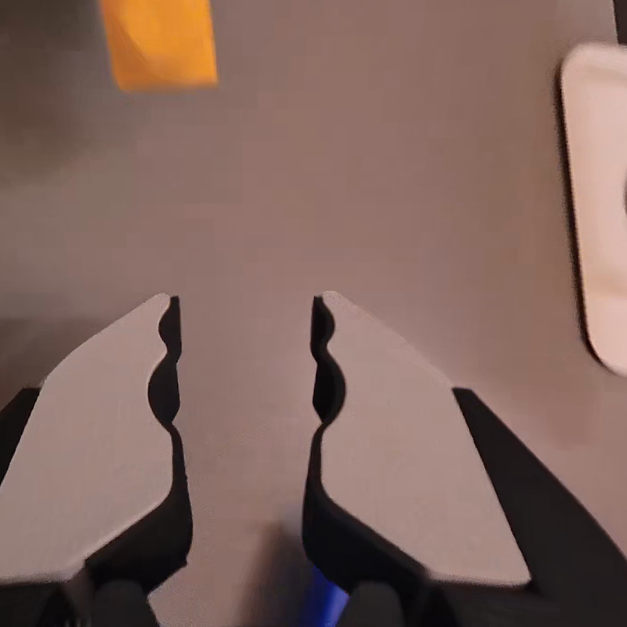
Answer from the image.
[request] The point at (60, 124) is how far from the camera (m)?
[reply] approximately 0.260 m
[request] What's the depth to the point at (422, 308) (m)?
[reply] approximately 0.318 m
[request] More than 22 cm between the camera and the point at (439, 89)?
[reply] yes
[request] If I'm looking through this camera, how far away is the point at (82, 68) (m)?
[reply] approximately 0.268 m
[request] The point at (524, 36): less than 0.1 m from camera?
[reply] no
